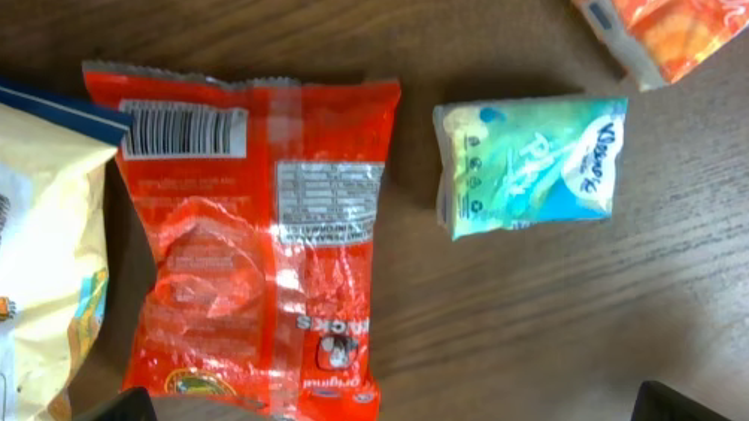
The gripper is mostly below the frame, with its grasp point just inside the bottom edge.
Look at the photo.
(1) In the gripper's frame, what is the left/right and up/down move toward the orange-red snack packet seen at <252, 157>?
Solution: 5.0 centimeters left; 2.3 centimeters up
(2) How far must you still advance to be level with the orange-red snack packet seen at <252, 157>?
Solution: around 9.4 centimeters
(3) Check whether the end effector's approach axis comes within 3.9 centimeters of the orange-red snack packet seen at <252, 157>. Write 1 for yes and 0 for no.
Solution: 0
